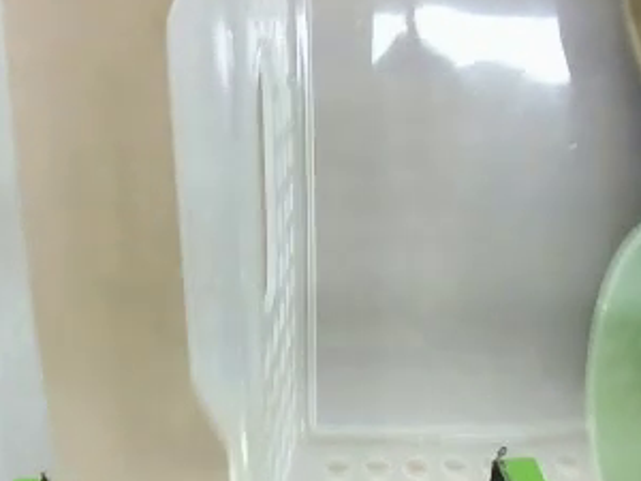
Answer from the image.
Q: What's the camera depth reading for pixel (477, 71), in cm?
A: 20
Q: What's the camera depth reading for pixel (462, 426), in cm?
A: 24
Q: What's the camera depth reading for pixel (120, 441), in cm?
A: 24
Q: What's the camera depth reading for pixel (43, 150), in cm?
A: 21
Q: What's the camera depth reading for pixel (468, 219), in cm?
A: 22
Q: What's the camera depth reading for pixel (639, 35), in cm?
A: 18
